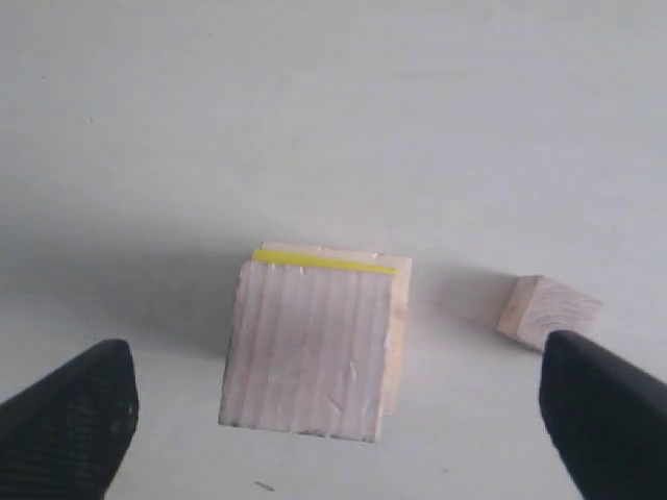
What depth does the camera see point column 522, row 149 at?
A: 70.3 centimetres
B: 17.8 centimetres
C: 35.4 centimetres
D: 9.0 centimetres
C
Point column 546, row 140 is how far from the camera?
A: 153.2 centimetres
B: 73.6 centimetres
C: 319.1 centimetres
D: 35.3 centimetres
D
How distant is point column 56, row 222 from point column 323, row 460?
A: 36.3 centimetres
B: 24.4 centimetres
C: 16.4 centimetres
B
Which has more distance from the camera: point column 576, row 343 or point column 56, row 222?
A: point column 56, row 222
B: point column 576, row 343
A
Point column 576, row 343 and point column 546, row 140: distance?
A: 58.1 centimetres
B: 27.6 centimetres
C: 13.2 centimetres
B
